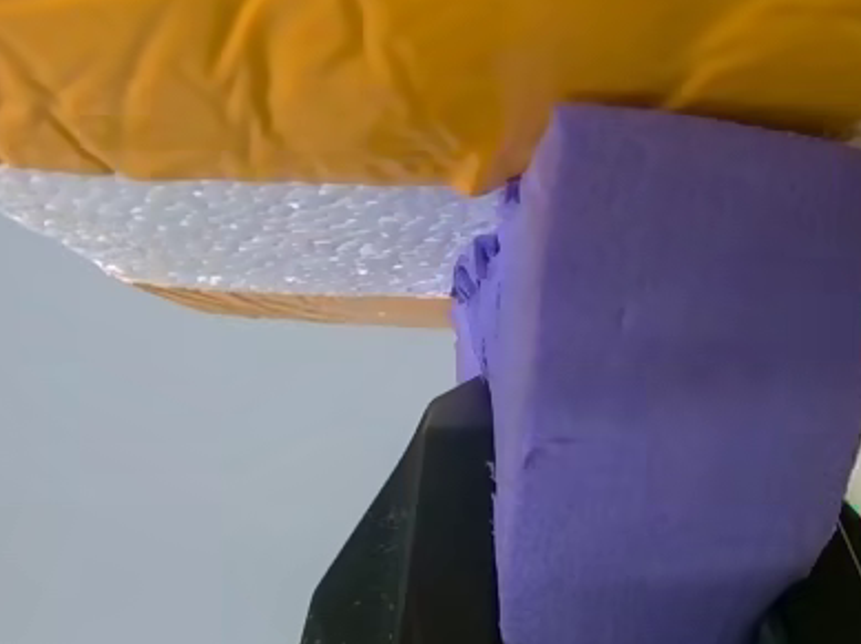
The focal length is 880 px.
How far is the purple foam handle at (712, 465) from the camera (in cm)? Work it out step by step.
Physical size ≈ 2.6 cm
Endpoints: (494, 422), (843, 492)
Size in the image = √((843 - 494)² + (492 - 422)²) = 356 px
Depth = focal length · physical size / size in the image = 880 · 2.6 / 356 = 6.4 cm
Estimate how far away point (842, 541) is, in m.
0.070
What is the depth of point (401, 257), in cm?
10.2
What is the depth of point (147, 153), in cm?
6.8
